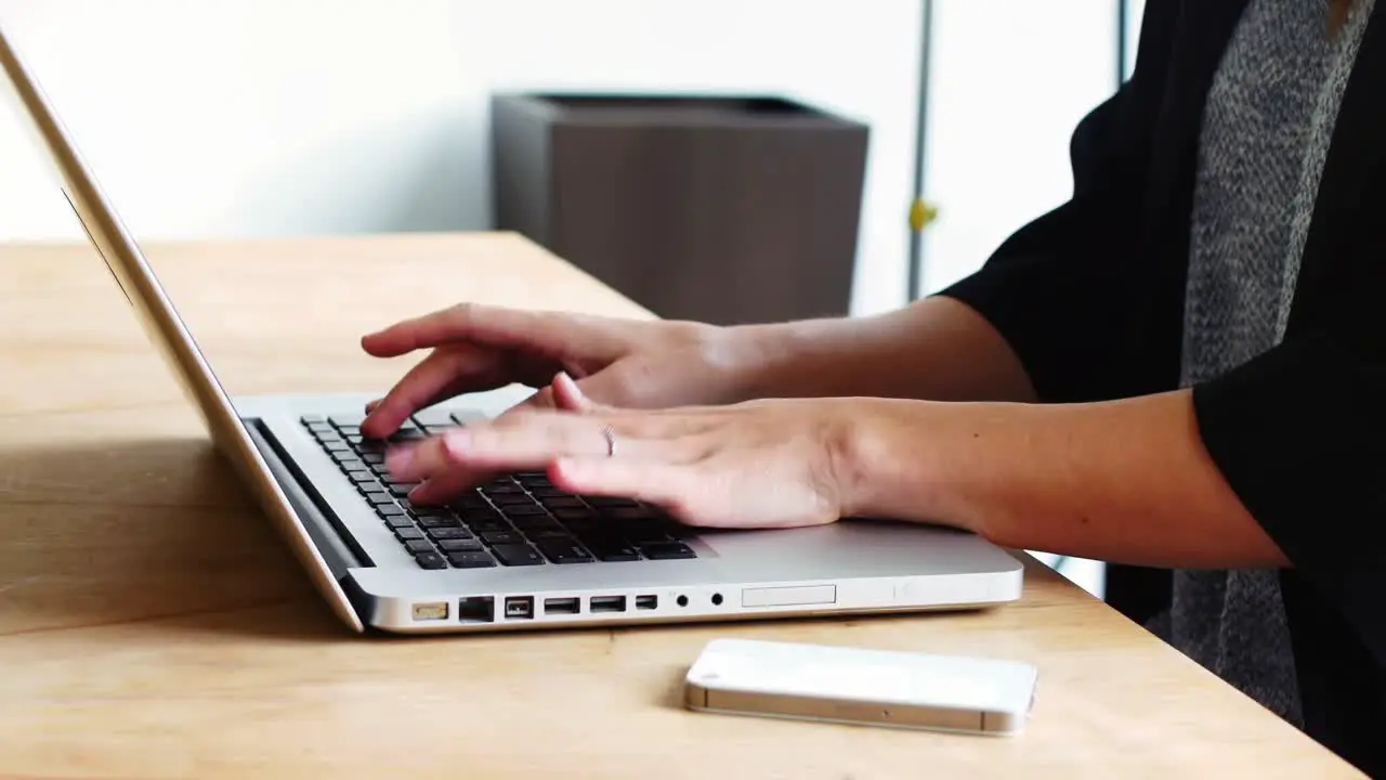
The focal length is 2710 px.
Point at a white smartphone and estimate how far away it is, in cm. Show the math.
Position in the image: (862, 687)
Endpoints: (688, 673), (1031, 699)
Size in pixels = √((1031 − 688)² + (699 − 673)²) = 344 px
Actual size ≈ 11.5 cm
Distance from the camera = focal length × actual size ÷ size in pixels = 2710 × 11.5 ÷ 344 = 90.6 cm
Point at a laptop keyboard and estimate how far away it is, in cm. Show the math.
Position in the image: (495, 511)
Endpoints: (303, 425), (694, 556)
Size in pixels = √((694 − 303)² + (556 − 425)²) = 412 px
Actual size ≈ 15.9 cm
Distance from the camera = focal length × actual size ÷ size in pixels = 2710 × 15.9 ÷ 412 = 104.6 cm
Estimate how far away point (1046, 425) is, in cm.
107.5
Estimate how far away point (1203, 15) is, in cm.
135.2
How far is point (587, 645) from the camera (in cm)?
95.7
